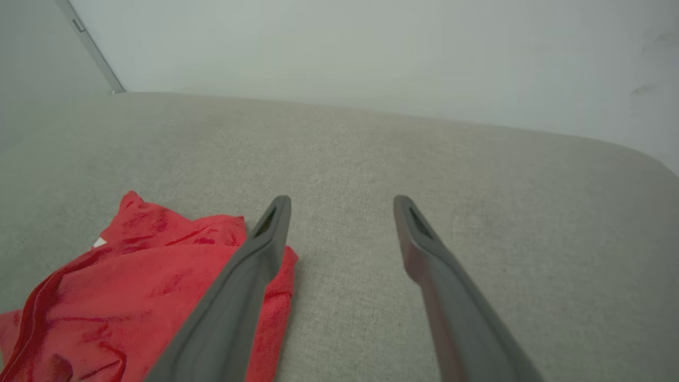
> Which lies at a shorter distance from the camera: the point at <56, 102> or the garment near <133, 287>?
the garment near <133, 287>
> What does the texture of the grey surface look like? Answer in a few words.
Finely speckled, like woven fabric
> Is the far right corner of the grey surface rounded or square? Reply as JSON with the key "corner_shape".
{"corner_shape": "rounded"}
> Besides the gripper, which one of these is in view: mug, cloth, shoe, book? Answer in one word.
Cloth
